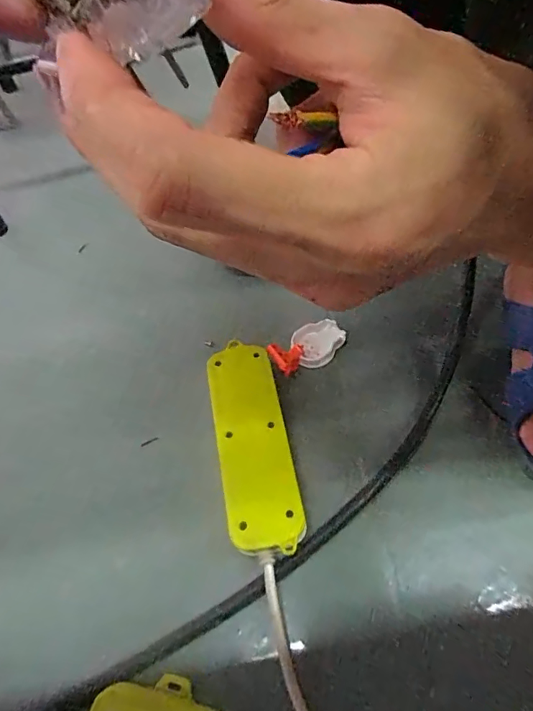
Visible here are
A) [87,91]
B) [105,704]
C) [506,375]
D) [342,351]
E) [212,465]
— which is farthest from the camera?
[212,465]

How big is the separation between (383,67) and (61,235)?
548mm

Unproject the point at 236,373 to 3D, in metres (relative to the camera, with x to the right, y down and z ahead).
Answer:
(-0.025, 0.015, 0.411)

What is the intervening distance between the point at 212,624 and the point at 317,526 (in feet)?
0.324

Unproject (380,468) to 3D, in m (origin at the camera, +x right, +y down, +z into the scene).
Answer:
(0.095, 0.093, 0.381)

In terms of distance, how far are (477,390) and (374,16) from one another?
340 millimetres

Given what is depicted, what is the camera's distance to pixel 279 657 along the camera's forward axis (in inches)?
12.83

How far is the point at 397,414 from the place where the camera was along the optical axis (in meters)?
0.402

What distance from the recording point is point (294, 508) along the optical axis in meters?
0.347

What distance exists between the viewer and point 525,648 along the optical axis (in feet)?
1.065

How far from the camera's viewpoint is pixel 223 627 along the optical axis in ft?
1.120

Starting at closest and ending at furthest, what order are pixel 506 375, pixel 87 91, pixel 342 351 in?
pixel 87 91, pixel 506 375, pixel 342 351

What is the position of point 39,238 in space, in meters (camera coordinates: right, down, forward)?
(-0.271, -0.141, 0.576)

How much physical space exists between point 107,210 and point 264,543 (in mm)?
428

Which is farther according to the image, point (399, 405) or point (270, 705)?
point (399, 405)

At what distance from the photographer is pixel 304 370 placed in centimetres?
43.2

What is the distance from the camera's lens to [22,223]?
0.585 meters

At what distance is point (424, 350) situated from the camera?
419 millimetres

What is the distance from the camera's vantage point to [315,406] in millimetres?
419

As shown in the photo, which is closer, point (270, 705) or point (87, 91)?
point (87, 91)

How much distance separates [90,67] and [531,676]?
16.50 inches

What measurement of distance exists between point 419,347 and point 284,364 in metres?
0.128

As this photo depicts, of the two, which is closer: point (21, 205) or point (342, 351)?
point (342, 351)
